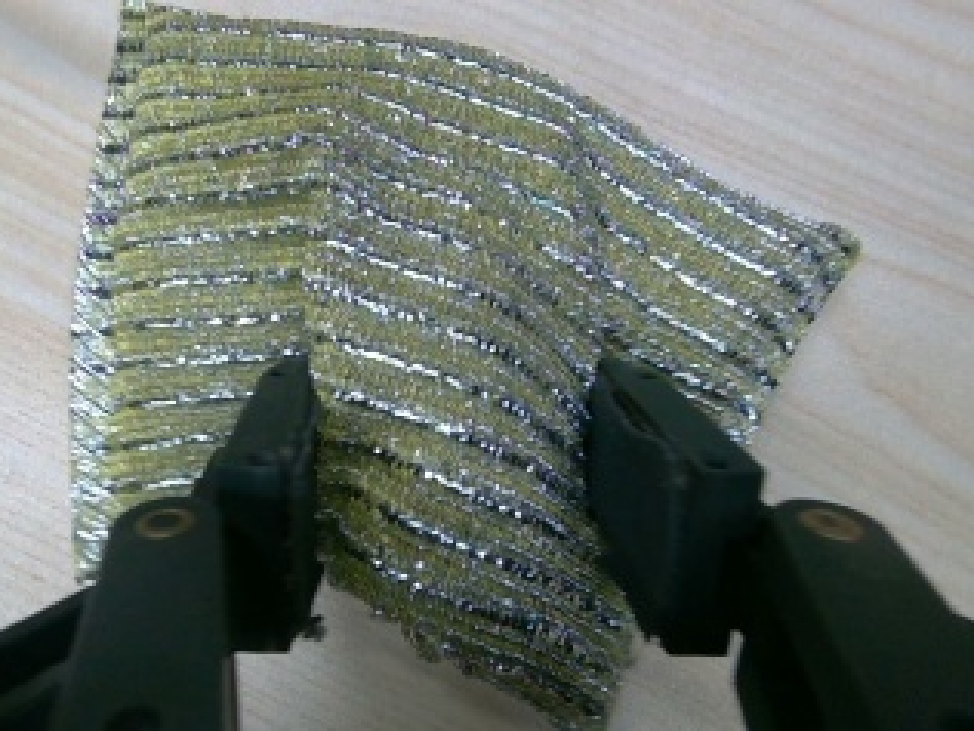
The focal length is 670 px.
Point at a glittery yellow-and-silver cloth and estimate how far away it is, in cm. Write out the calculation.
Location: (377, 208)
Edge pixels: (341, 583), (512, 61)
Size in pixels = √((512 − 341)² + (583 − 61)²) = 549 px
Physical size ≈ 7.7 cm
Depth = focal length × physical size ÷ size in pixels = 670 × 7.7 ÷ 549 = 9.4 cm
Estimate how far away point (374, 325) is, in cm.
8.6
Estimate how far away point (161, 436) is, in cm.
9.4
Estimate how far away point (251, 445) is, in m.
0.072
